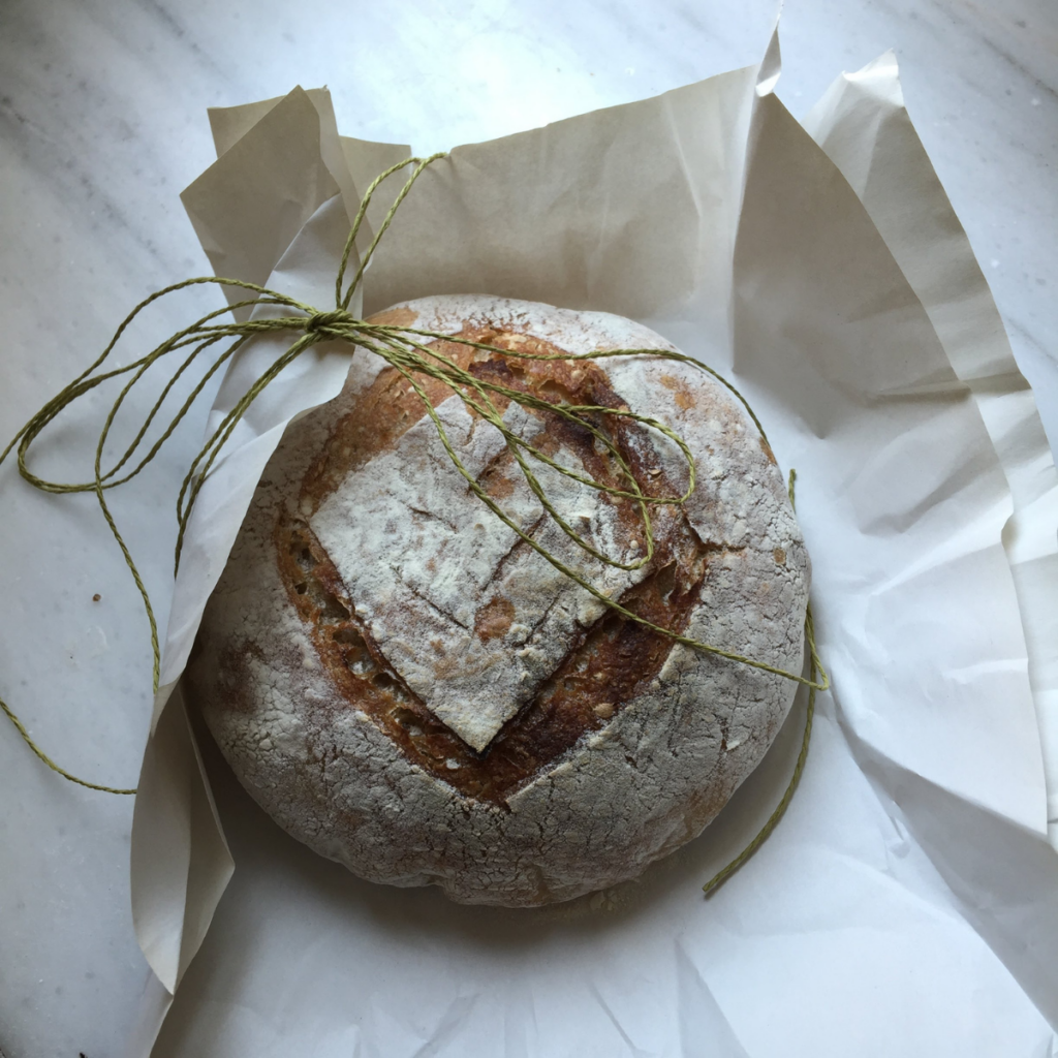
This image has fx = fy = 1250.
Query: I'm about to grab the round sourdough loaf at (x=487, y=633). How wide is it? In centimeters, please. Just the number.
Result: 21.5
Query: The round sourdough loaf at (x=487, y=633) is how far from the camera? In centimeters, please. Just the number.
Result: 42.0
